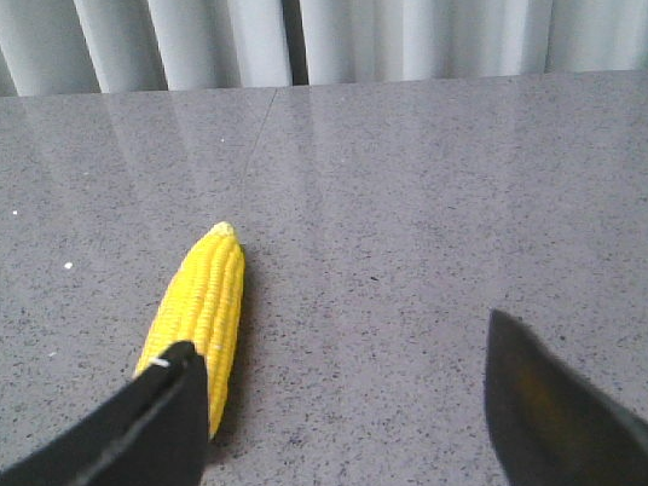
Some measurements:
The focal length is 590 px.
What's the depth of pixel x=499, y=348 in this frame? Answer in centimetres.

about 10.9 cm

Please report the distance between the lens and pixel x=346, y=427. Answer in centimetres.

about 32.5 cm

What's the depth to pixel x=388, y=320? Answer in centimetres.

about 38.5 cm

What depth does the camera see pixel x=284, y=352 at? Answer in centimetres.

about 37.2 cm

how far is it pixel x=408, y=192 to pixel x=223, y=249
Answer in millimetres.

about 183 mm

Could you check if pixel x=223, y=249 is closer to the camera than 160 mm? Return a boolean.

false

